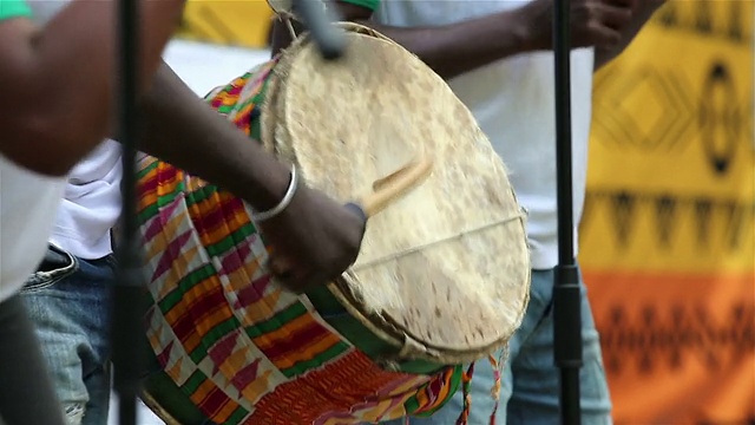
how far away is the drum rim near 341,285 from the drum tuning rope near 438,242
Use cm.
Answer:
24
Can you tell how far the drum tuning rope near 438,242 is from the camera? Use cm.
Answer:
248
Now find how far point 500,28 is from the drum head near 432,228. Use cm.
Answer:
40
Checking: how far is point 386,324 from my camera right now? Use cm.
Answer:
231
Would you say the metal bracelet lies more than 100 centimetres from where the camera is? True or false?
Answer:
True
Please tell me the depth of the drum rim as seen from the camera. Use cm.
Answer:
227
Depth of the drum head from the viewer? Use cm.
Answer:
248
